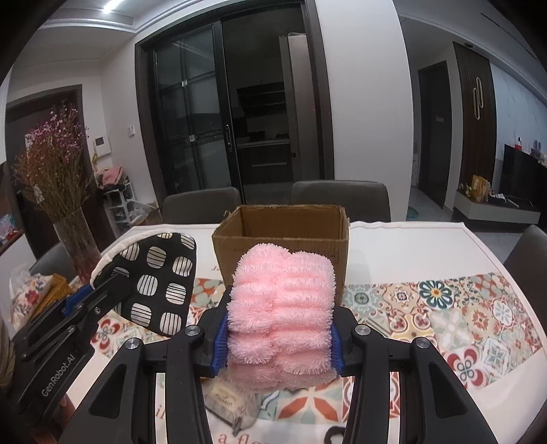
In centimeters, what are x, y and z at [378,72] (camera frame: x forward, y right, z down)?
(95.1, 66.6, -106.9)

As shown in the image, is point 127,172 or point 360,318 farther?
point 127,172

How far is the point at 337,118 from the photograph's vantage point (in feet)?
3.898

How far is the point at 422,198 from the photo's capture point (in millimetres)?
2628

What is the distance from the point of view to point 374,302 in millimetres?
374

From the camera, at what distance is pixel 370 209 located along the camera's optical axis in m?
0.698

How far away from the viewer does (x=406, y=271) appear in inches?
17.11

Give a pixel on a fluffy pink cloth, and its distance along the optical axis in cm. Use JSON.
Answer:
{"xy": [282, 307], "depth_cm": 8.9}

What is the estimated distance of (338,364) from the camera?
0.064m

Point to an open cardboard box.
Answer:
[280, 235]

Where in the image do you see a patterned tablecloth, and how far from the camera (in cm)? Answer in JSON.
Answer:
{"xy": [444, 307], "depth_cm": 31.6}

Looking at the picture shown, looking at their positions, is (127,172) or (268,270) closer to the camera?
(268,270)

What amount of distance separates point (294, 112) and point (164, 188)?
134.6cm

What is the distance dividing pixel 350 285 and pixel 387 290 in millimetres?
85

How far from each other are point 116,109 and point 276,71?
2.471 m

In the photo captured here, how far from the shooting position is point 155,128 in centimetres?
148.5

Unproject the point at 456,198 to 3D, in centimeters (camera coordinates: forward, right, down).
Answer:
(185.9, 220.9, -44.8)

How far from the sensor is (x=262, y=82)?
2774mm

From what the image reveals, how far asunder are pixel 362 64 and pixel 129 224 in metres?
2.321

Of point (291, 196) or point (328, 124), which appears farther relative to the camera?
point (328, 124)
